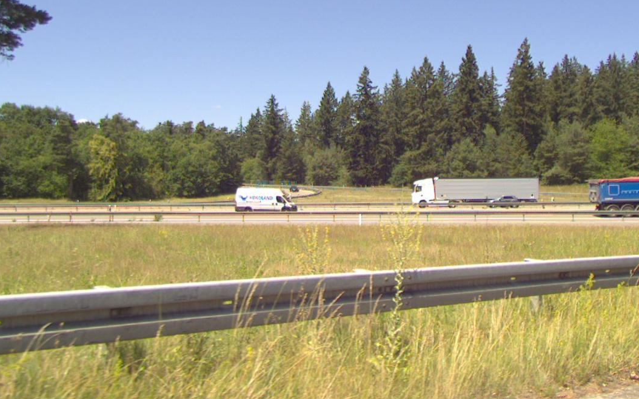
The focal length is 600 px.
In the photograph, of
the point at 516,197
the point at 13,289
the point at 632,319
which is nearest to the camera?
the point at 632,319

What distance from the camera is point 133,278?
8581 mm

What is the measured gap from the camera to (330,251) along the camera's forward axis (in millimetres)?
13748

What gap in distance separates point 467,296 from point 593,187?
54293mm

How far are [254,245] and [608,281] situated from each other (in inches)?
378

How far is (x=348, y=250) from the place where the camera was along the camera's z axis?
14291 millimetres

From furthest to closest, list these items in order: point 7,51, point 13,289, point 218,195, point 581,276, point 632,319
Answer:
point 218,195, point 7,51, point 13,289, point 581,276, point 632,319

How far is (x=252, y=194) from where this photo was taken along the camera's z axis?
62.4m

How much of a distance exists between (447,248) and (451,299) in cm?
1059

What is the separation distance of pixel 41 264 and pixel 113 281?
5.69 ft

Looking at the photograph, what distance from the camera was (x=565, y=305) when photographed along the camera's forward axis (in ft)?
19.0

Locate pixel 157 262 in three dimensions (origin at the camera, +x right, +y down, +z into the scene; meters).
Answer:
(-2.53, 0.95, 9.46)

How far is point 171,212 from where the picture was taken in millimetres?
61891

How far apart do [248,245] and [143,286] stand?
5654mm

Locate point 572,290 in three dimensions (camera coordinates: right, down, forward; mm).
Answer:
(2499, 859, 5868)

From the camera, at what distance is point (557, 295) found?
6033mm

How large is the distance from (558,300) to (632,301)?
75 centimetres

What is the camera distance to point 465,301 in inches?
220

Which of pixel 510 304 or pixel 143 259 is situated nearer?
pixel 510 304

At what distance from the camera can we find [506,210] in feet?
191

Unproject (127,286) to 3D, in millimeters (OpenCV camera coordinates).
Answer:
(-2547, 1100, 8028)

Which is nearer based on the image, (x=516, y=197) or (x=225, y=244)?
(x=225, y=244)

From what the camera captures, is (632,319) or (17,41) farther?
(17,41)
